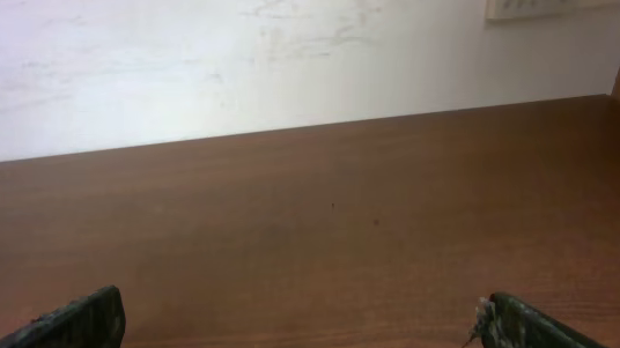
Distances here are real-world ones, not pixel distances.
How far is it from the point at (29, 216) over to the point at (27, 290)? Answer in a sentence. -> The Euclidean distance from the point at (29, 216) to the point at (27, 290) measures 14.8 cm.
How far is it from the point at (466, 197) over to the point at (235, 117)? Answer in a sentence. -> The Euclidean distance from the point at (466, 197) to the point at (235, 117) measures 37.2 cm.
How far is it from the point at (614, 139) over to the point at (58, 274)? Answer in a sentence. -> The Euclidean distance from the point at (614, 139) to the point at (58, 274) measures 68.9 cm.
